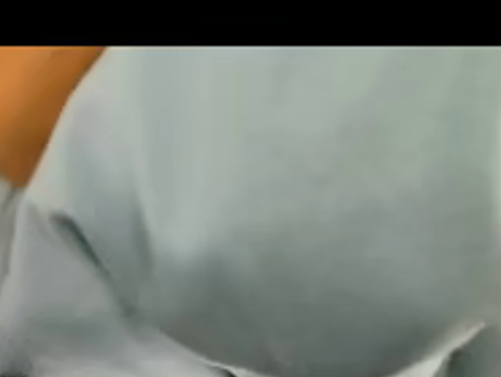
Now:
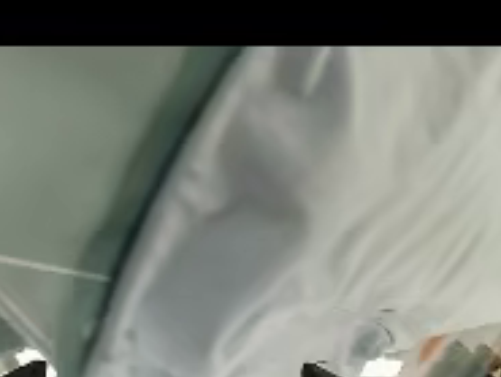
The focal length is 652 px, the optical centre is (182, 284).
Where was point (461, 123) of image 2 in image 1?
out of view
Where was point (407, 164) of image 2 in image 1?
out of view
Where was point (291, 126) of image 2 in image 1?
out of view
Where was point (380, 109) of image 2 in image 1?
out of view
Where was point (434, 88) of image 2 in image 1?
out of view
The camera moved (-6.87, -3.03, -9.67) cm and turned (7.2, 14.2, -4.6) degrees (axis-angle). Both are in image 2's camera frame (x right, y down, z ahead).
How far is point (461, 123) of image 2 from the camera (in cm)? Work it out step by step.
In image 1: out of view, so can't triangulate
Depth ≈ 29.6 cm
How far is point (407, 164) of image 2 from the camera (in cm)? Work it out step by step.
In image 1: out of view, so can't triangulate
Depth ≈ 27.8 cm
